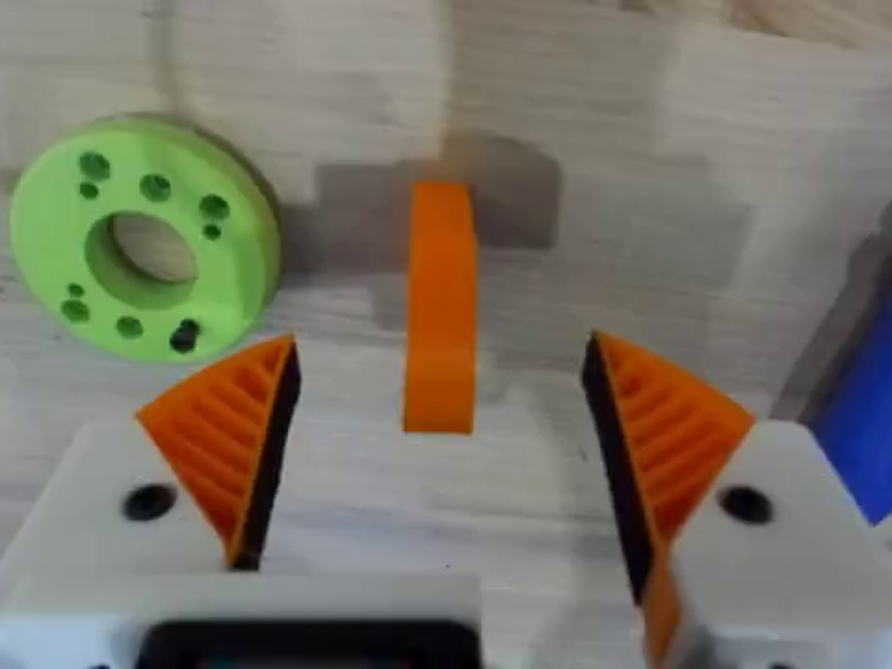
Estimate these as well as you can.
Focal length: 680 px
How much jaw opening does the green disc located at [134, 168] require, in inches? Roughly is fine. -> 3
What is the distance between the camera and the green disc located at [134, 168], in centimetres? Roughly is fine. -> 22
